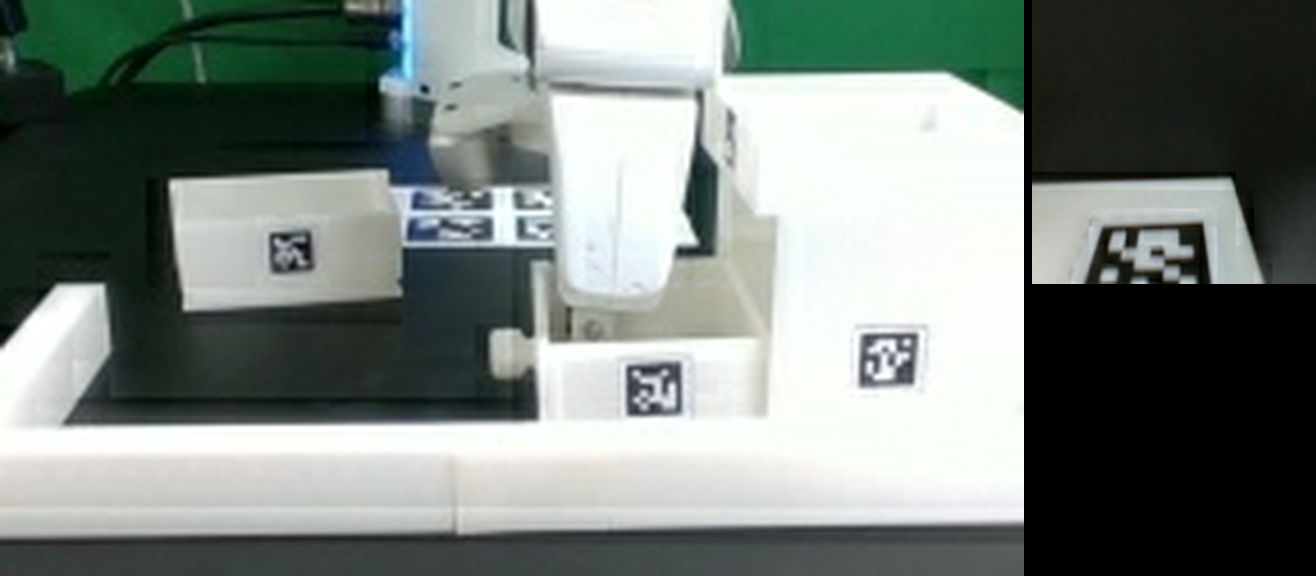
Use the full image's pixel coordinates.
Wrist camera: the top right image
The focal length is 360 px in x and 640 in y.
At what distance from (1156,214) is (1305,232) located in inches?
1.57

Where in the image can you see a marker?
(1154, 264)

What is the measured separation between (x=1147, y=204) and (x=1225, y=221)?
1.7cm

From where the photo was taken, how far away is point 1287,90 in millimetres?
84

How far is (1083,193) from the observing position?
0.081 m

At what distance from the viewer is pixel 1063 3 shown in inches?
3.23

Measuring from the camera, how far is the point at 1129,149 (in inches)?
3.40

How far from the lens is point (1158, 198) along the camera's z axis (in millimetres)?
78

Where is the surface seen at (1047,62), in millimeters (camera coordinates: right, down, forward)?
(-29, -10, 84)

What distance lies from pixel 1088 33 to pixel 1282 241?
5.4cm

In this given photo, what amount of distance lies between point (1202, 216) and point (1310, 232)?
0.108 ft

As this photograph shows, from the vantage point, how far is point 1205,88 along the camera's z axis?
0.276ft

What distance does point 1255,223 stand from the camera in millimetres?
88

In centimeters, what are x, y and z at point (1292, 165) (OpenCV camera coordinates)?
(2.8, 0.3, 8.6)

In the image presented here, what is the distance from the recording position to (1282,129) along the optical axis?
0.279ft
